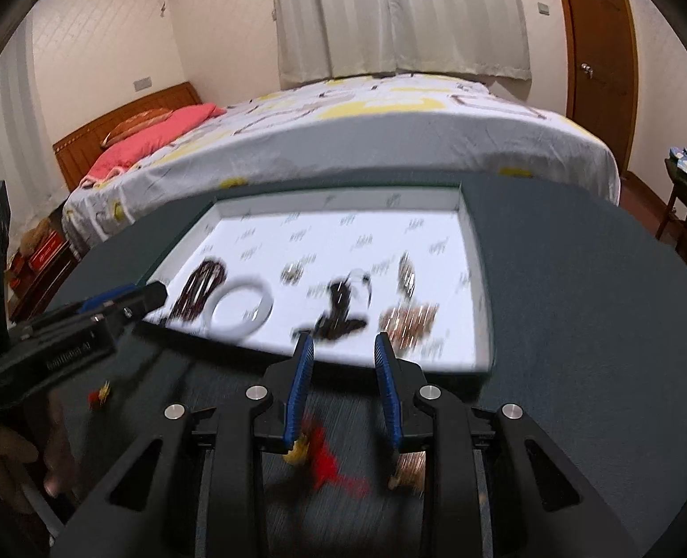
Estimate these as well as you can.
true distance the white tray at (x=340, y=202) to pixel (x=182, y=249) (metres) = 0.21
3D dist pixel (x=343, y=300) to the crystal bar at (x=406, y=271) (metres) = 0.06
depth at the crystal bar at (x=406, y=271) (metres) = 0.23
